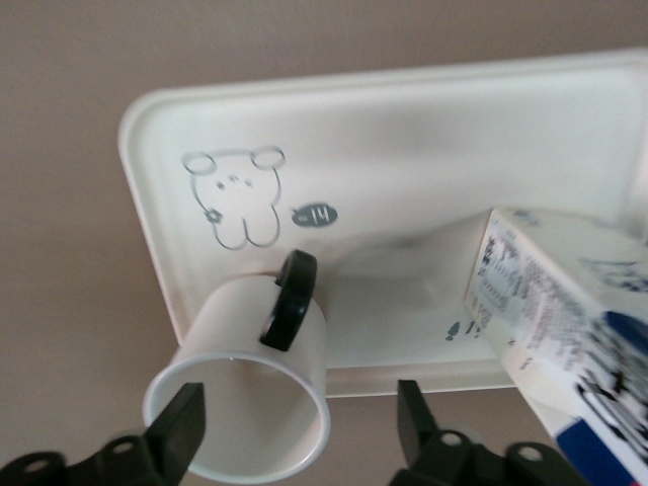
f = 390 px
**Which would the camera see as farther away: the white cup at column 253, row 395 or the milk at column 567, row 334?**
The white cup

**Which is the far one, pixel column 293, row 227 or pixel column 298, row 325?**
Pixel column 293, row 227

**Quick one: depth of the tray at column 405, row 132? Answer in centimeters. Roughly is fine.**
22 centimeters

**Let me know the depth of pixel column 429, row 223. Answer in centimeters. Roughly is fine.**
25 centimeters

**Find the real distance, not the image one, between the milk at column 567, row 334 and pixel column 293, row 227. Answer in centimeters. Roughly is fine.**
16 centimeters

